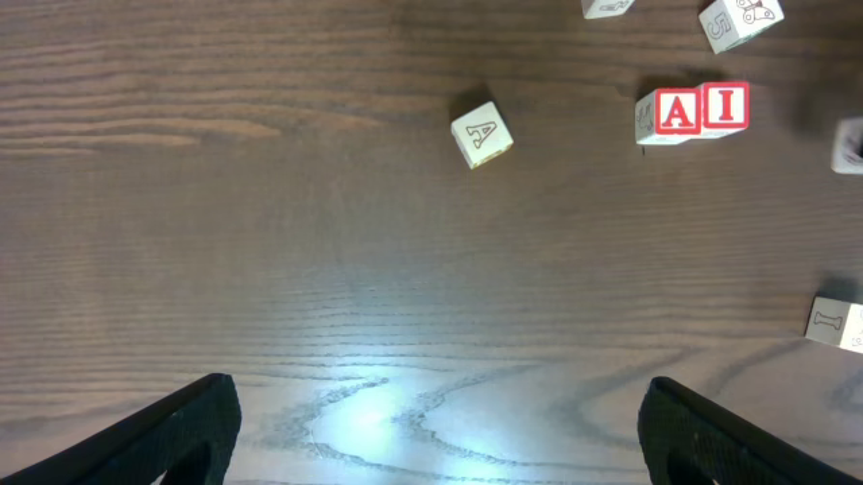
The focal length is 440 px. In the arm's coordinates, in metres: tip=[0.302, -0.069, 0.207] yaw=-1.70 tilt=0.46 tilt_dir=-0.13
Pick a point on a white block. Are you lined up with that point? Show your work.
White block: at (480, 132)
Spot straight below the gripper: (433, 290)
Error right in the image: about 0.029 m
Error up in the image: about 0.105 m
Image right, in the arm's axes = (cos(yaw), sin(yaw)) = (cos(-1.70), sin(-1.70)) = (-0.129, -0.992)
Image up, in the arm's axes = (-sin(yaw), cos(yaw)) = (0.992, -0.129)
Move = error right * image right + error up * image up = 0.029 * (-0.129, -0.992) + 0.105 * (0.992, -0.129) = (0.100, -0.042) m
Target = tip + move = (0.302, -0.069) + (0.100, -0.042) = (0.402, -0.111) m
Length of the move = sqrt(0.100^2 + (-0.042)^2) = 0.108 m
Lined up (within 0.02 m)? 0.108 >= 0.02, so no
